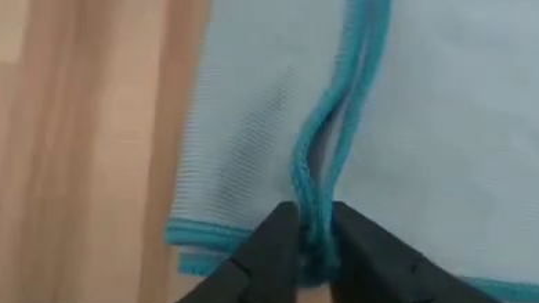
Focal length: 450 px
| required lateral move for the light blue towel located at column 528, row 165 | right |
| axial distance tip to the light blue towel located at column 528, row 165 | 30 mm |
